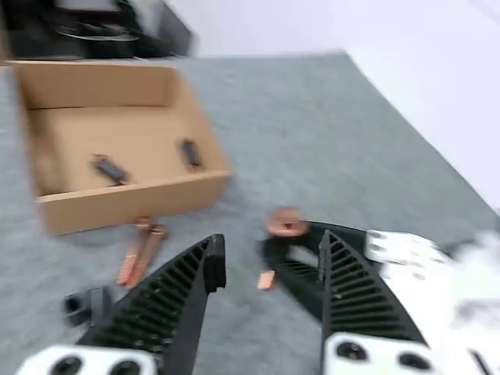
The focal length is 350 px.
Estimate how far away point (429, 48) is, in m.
0.605
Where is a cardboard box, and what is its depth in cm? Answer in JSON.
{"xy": [130, 113], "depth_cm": 47.6}
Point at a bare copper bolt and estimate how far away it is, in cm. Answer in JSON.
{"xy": [143, 226], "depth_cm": 37.6}
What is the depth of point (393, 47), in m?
0.652
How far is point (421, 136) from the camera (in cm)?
60.9
